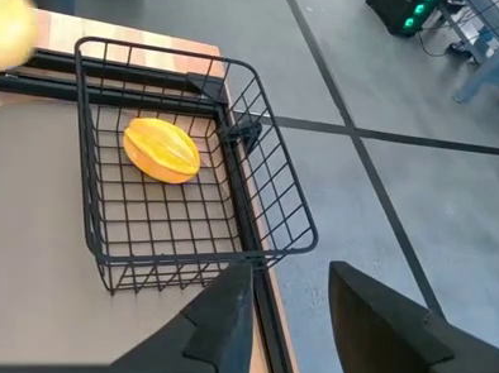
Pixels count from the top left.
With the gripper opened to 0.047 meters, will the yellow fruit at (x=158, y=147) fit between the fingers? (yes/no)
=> No.
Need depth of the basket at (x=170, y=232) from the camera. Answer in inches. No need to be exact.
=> Around 20 inches.
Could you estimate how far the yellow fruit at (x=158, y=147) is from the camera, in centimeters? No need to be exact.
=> Around 51 centimeters.
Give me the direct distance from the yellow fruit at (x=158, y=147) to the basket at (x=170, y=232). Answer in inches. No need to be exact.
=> Around 4 inches.
